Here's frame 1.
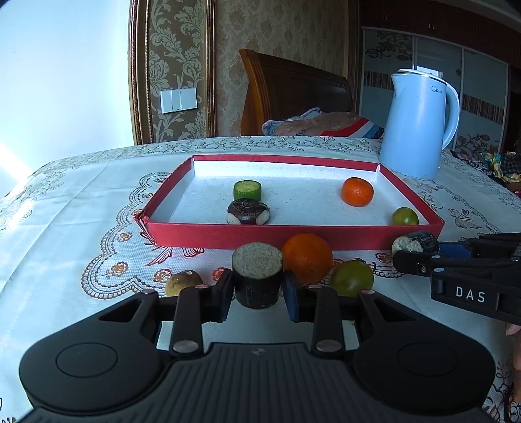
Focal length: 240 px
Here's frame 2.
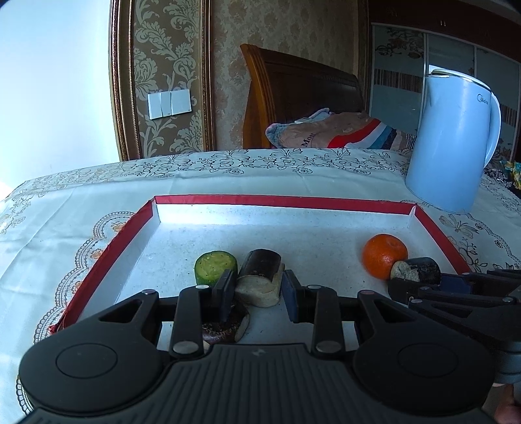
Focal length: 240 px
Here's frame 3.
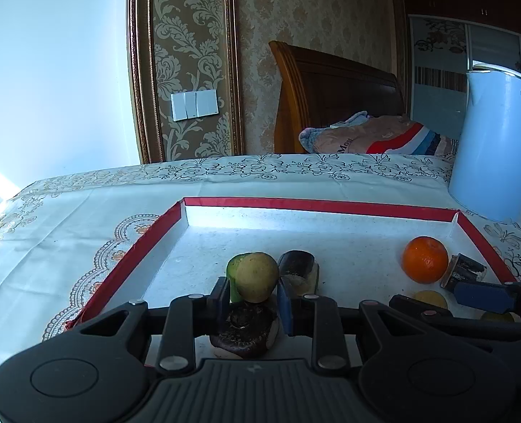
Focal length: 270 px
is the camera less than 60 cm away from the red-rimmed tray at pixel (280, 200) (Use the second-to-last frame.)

Yes.

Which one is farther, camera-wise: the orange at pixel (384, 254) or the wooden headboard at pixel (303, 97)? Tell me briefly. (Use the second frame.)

The wooden headboard sits farther back.

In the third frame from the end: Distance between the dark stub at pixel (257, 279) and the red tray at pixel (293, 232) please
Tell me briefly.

Around 8.5 cm, point to point.

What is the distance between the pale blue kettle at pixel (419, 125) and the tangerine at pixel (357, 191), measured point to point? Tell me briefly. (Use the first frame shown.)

Around 28.0 cm.

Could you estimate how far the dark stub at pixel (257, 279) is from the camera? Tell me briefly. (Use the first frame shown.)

Estimated at 13.4 cm.

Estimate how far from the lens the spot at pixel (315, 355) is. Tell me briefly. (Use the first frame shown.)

About 5.8 cm from the camera.

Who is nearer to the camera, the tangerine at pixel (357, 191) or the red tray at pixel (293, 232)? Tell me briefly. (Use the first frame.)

Pretty sure it's the red tray.

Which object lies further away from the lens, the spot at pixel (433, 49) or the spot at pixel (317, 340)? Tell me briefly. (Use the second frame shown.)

The spot at pixel (433, 49) is deeper.

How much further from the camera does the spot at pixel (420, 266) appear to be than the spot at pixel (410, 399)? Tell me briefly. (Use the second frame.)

Estimated 11.8 cm.

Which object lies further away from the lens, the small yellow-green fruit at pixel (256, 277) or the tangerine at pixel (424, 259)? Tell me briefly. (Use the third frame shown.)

The tangerine.

